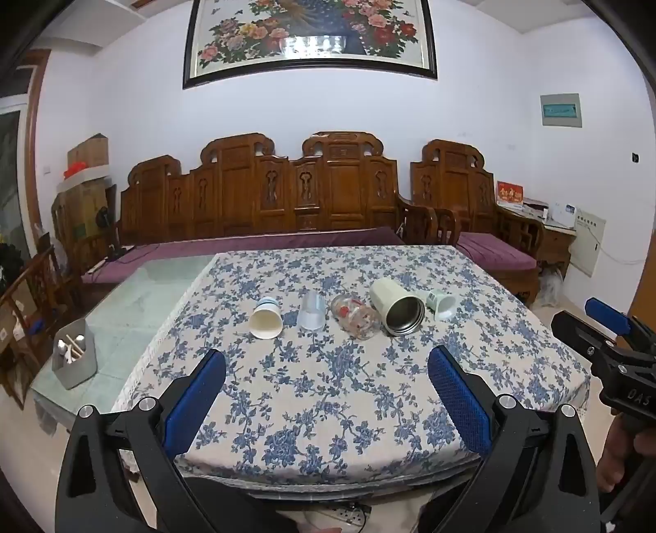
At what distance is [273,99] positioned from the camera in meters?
1.324

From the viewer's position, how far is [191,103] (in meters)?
1.266

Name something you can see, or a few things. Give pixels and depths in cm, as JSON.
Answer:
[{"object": "floral-clothed desk", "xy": [328, 390], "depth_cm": 38.4}]

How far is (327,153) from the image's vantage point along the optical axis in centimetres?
147.3

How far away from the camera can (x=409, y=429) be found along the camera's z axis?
1.005ft

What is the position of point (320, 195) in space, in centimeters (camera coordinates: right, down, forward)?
(-4.5, -52.6, 153.6)

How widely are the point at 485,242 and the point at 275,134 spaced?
1.502 metres

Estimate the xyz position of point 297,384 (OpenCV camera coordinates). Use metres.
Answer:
(-0.050, 0.177, 0.394)

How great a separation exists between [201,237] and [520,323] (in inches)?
69.50

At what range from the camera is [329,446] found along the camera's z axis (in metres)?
0.289

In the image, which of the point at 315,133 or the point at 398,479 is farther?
the point at 315,133

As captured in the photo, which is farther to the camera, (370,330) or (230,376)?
(370,330)

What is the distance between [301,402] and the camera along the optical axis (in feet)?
1.182

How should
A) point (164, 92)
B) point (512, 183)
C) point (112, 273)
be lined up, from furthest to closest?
point (512, 183) → point (164, 92) → point (112, 273)

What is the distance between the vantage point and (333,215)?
156.3 centimetres

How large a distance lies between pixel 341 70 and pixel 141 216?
5.817ft

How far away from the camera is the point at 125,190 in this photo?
1.427 metres

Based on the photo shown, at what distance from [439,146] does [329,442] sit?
1.799 metres
